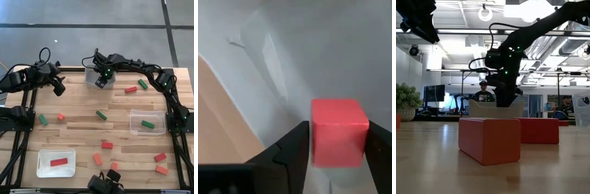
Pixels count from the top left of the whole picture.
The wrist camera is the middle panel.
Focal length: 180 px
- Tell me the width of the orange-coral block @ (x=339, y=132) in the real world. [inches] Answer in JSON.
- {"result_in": 1.2}
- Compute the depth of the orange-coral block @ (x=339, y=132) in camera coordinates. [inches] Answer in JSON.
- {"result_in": 3.6}
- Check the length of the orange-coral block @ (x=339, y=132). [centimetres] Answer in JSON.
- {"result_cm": 4.3}
